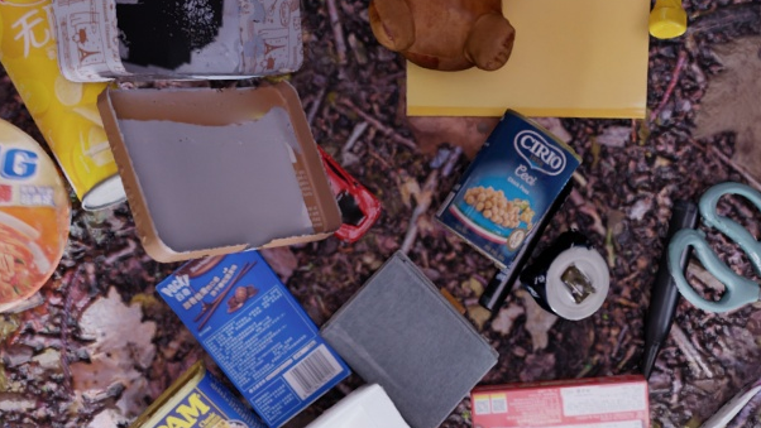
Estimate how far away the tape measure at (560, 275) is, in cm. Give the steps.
Opposite edges: (543, 250), (598, 309)
Actual size across the view ≈ 6.9 cm
Apparent size = √((598 − 543)² + (309 − 250)²) = 81 px
Focal length ≈ 1160 px
Depth = focal length × actual size ÷ apparent size = 1160 × 6.9 ÷ 81 = 98.8 cm
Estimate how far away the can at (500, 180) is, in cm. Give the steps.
Opposite edges: (547, 131), (470, 245)
Actual size across the view ≈ 11.3 cm
Apparent size = √((547 − 470)² + (245 − 131)²) = 138 px
Depth = focal length × actual size ÷ apparent size = 1160 × 11.3 ÷ 138 = 95.0 cm
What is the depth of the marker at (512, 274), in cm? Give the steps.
Opposite edges: (567, 182), (486, 309)
Actual size across the view ≈ 12.8 cm
Apparent size = √((567 − 486)² + (309 − 182)²) = 151 px
Depth = focal length × actual size ÷ apparent size = 1160 × 12.8 ÷ 151 = 98.3 cm
